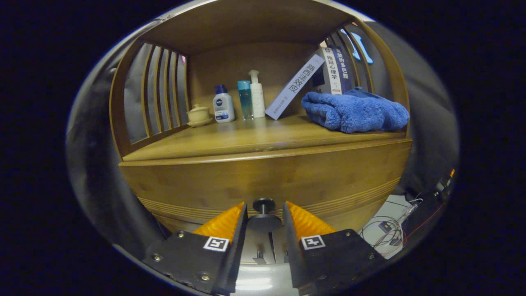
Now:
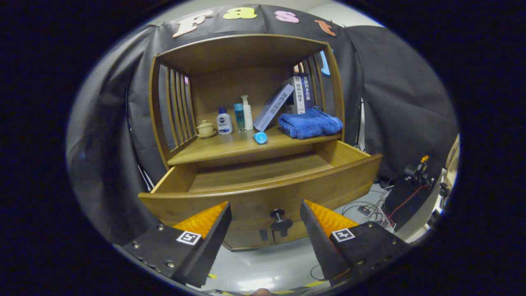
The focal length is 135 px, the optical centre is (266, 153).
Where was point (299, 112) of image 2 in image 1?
[334, 93]
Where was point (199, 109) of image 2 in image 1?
[196, 92]
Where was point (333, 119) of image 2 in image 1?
[395, 105]
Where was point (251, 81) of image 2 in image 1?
[264, 56]
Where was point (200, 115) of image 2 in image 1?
[196, 99]
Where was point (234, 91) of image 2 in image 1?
[241, 69]
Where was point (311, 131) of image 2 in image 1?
[369, 118]
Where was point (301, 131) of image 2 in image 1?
[351, 116]
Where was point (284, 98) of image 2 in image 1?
[310, 72]
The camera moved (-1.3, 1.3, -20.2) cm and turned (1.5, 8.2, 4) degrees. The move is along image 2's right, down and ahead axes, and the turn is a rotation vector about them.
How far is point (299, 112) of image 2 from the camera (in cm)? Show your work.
Same point in image 1: (334, 93)
Lens distortion: too large to triangulate
Depth by eye ≈ 51.6 cm
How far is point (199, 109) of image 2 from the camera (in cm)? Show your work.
Same point in image 1: (196, 92)
Lens distortion: too large to triangulate
Depth by eye ≈ 58.6 cm
